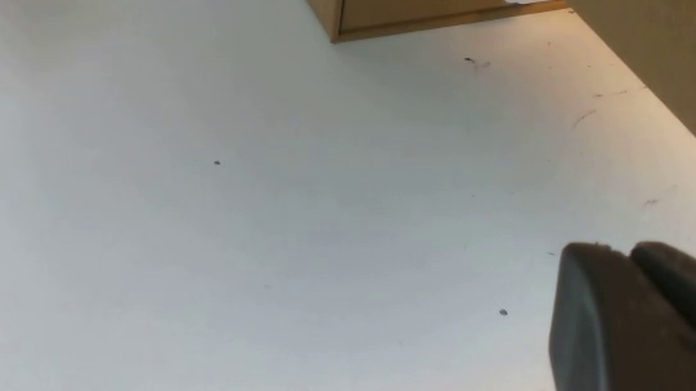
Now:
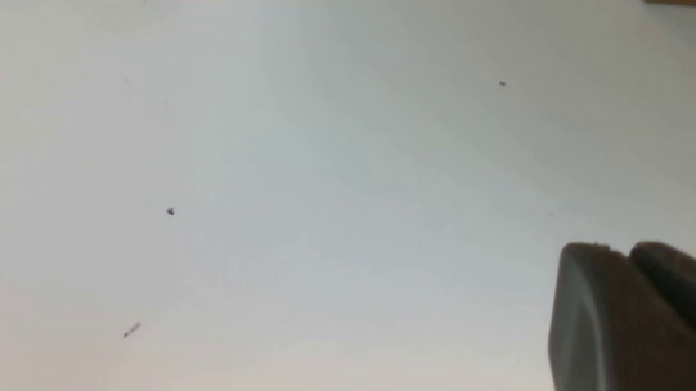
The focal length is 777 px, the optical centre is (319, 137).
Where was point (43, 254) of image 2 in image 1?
out of view
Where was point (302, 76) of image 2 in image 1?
[38, 238]
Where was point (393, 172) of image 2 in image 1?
[132, 324]
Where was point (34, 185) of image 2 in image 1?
out of view
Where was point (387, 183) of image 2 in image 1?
[128, 337]
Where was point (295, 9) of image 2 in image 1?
[23, 160]
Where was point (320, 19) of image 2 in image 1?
[49, 166]
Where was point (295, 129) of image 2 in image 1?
[36, 301]
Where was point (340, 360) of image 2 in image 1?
out of view
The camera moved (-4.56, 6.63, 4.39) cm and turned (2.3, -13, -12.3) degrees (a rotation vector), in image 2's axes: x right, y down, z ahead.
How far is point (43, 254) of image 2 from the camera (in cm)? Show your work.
Match in image 1: out of view, so can't triangulate
Estimated depth ≈ 24.2 cm
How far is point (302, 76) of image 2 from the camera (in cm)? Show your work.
Match in image 1: (38, 238)
Lens distortion: small
With the camera's turn undone = (38, 238) rotated by (-2.3, 13, 12.3) degrees = (206, 222)
Parallax in y = 222 - 76 = 146 px
Pixels from centre = 222 - 137 = 85 px
Depth = (focal length · move down - pixels from centre · move ahead) / parallax = (777 · 6.63 - 85 · 4.39) / 146 = (5151.51 - 373.15) / 146 = 4778.36 / 146 = 32.7 cm
